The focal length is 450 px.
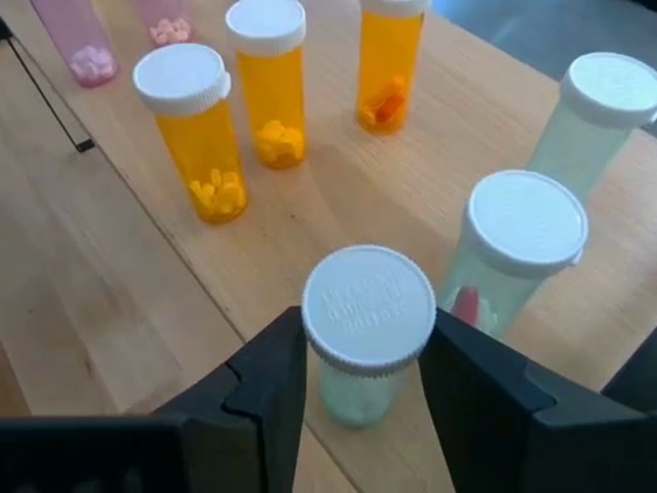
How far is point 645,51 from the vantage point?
188.2 cm

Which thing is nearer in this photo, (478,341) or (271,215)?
(478,341)

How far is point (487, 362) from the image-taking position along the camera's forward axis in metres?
0.07

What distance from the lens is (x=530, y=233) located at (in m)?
0.10

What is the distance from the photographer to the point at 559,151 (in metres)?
0.14

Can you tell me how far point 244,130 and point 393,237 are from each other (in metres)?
0.09

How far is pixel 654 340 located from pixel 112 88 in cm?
24.1

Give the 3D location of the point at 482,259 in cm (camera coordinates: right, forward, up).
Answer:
(3.5, 10.0, -0.3)

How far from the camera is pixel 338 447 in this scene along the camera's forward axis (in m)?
0.13

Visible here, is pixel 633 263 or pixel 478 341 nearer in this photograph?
pixel 478 341

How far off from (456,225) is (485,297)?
0.222ft

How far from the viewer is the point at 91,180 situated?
38.0 cm

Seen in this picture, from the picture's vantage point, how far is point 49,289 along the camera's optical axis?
1.054ft

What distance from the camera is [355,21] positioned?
0.25 metres

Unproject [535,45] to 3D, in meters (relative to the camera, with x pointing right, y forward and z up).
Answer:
(0.893, 1.898, 0.865)

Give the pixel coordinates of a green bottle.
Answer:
[357,390]

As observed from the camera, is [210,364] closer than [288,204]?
No

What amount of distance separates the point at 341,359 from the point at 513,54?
83.31 inches
